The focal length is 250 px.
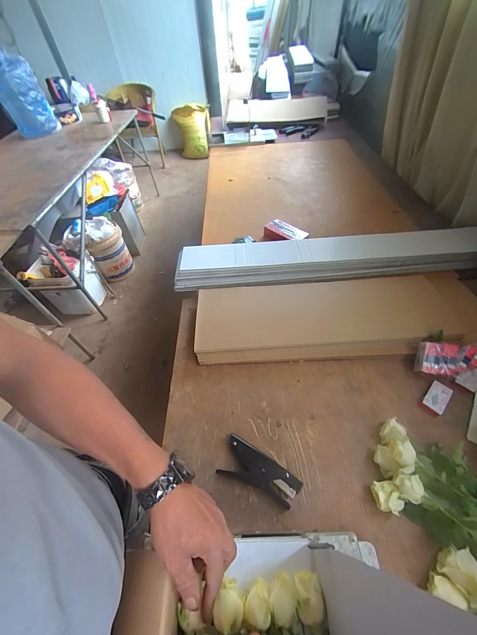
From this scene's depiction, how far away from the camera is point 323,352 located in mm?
602

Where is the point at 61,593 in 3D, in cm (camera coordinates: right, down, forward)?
(-13.7, 21.4, 19.5)

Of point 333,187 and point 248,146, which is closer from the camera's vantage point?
point 333,187

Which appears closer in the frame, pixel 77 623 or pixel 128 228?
pixel 77 623

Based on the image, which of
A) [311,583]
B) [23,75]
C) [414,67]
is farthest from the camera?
[23,75]

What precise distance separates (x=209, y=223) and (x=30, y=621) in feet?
3.357

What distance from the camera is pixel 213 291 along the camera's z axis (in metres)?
0.740

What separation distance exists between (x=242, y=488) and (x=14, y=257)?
6.924 feet

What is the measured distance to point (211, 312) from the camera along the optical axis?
2.346 ft

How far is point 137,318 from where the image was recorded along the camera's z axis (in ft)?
5.260

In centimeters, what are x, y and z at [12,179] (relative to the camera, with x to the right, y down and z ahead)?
(-117.0, -71.9, 130.7)

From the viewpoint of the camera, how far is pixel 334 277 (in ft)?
2.537

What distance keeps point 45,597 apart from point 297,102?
7.877 ft

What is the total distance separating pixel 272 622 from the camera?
287 millimetres

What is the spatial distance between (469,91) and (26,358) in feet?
4.377

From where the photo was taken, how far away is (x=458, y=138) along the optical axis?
890 millimetres

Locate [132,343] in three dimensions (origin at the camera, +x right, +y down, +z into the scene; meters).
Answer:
(-0.642, 0.160, 1.521)

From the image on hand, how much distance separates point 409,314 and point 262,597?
61.5 cm

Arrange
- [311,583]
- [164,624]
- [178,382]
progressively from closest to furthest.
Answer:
[164,624]
[311,583]
[178,382]

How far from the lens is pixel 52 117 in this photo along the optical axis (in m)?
1.590

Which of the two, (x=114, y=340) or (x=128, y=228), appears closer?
(x=114, y=340)

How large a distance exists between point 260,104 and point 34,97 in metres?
1.371

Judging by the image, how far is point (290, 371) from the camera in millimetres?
608
